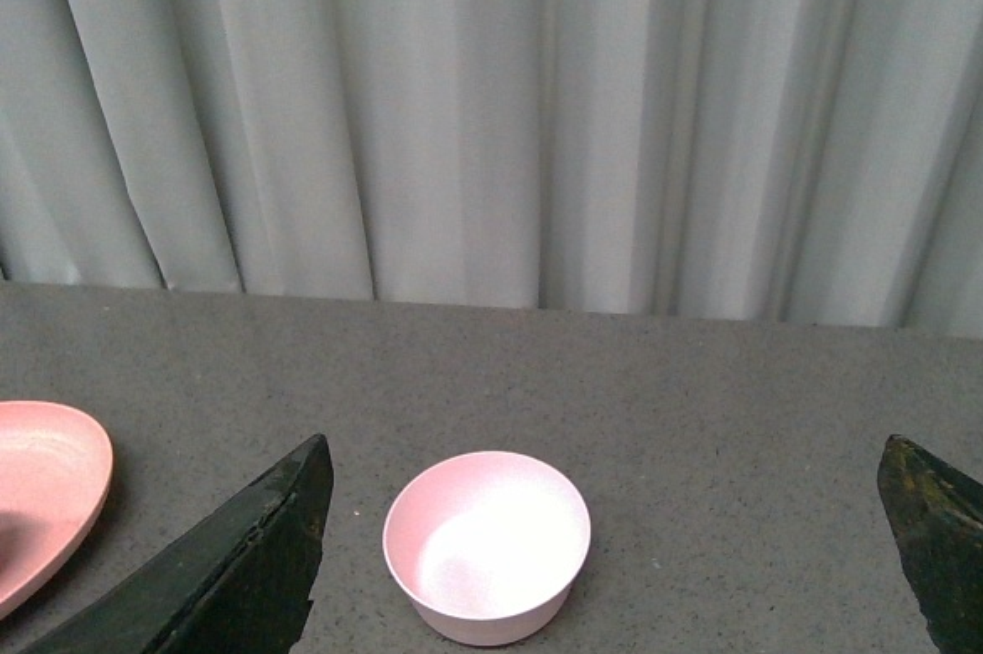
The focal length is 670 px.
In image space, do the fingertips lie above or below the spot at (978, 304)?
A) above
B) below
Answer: B) below
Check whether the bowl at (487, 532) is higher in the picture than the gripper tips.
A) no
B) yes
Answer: A) no
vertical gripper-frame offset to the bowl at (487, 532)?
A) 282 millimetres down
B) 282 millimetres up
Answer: A) 282 millimetres down
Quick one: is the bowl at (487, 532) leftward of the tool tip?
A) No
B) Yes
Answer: B) Yes
